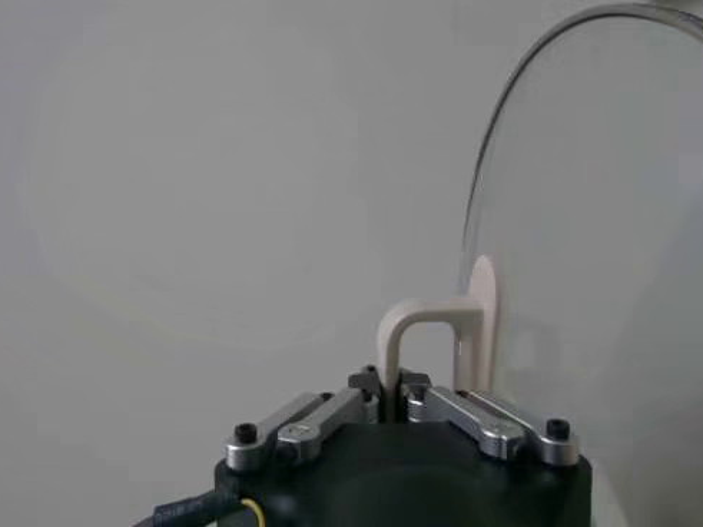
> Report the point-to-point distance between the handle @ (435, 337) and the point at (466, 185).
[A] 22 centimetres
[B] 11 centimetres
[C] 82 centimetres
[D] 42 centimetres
A
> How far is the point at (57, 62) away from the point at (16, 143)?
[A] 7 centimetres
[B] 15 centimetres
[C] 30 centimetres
B
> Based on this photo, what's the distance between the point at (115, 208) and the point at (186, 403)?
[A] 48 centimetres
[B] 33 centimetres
B
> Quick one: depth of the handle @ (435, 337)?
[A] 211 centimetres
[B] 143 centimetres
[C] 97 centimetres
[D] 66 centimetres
D
